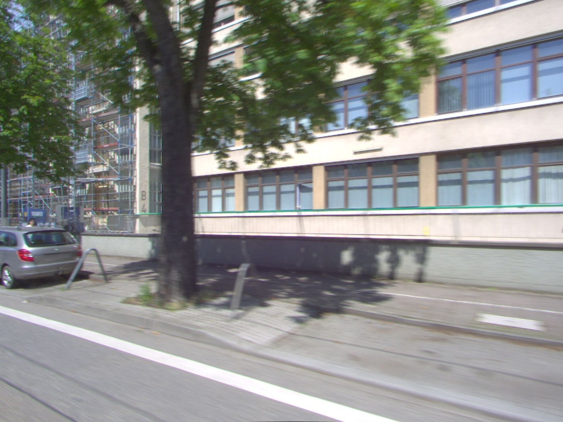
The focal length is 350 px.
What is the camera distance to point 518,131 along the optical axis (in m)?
14.3

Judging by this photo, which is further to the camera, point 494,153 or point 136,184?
point 136,184

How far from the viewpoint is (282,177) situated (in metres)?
21.5

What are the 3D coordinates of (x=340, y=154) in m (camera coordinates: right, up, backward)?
(3.20, 2.96, -18.78)

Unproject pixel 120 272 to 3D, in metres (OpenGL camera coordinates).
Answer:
(-4.63, -1.71, -10.07)

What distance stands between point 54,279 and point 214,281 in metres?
5.15

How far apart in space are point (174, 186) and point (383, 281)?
16.8 feet

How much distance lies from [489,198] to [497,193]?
0.49 metres

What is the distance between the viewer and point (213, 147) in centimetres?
1072

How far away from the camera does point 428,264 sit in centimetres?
773

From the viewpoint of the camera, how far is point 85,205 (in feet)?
88.9

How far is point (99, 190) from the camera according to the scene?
26.2m

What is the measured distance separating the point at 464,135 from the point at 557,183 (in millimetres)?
4045

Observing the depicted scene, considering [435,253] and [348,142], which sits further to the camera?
[348,142]

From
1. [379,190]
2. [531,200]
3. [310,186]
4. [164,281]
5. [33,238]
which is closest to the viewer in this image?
[164,281]

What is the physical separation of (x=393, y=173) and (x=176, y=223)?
537 inches

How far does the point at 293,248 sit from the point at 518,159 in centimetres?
1153

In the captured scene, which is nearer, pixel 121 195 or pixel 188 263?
pixel 188 263

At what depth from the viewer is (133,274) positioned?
955cm

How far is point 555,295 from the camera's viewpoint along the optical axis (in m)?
6.46

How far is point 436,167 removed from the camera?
639 inches

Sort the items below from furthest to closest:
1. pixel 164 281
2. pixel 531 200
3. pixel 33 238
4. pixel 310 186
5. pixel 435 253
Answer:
pixel 310 186 > pixel 531 200 > pixel 33 238 > pixel 435 253 > pixel 164 281

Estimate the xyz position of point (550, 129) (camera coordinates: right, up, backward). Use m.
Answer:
(10.86, 3.17, -13.70)
